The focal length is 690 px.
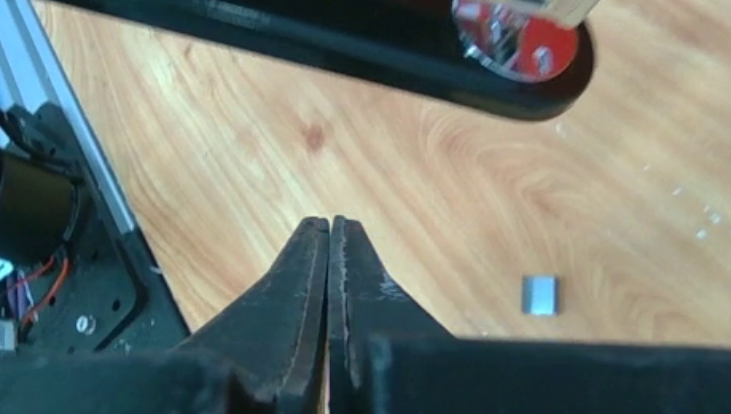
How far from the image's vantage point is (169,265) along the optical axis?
14.95 inches

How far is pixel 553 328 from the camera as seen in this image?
26.9cm

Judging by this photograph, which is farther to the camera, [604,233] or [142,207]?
[142,207]

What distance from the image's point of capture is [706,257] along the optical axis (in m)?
0.250

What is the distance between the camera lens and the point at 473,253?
11.56 inches

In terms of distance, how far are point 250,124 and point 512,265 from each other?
173 mm

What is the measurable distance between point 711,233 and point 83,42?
43.4 cm

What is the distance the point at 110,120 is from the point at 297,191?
17.4 cm

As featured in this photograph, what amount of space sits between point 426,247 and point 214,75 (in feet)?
0.612

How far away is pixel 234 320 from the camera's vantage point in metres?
0.091

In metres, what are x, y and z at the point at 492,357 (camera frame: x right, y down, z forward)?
(0.006, 0.007, 0.035)

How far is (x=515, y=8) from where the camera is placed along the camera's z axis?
0.426 ft

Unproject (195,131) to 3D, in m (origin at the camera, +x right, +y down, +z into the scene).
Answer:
(-0.102, -0.045, 0.402)

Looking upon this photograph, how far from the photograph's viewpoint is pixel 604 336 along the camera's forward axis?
0.259 meters

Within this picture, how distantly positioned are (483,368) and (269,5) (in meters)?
0.102

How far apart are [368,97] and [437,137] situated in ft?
0.156

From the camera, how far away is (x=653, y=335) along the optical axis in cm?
25.1

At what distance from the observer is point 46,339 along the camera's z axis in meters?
0.400

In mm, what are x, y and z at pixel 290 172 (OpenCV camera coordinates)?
(-40, -18, 357)

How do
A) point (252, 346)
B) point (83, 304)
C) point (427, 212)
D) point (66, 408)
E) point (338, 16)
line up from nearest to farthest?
1. point (66, 408)
2. point (252, 346)
3. point (338, 16)
4. point (427, 212)
5. point (83, 304)

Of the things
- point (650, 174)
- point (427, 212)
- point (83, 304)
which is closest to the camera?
point (650, 174)

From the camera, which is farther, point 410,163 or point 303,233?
point 410,163

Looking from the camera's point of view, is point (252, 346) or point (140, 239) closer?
point (252, 346)
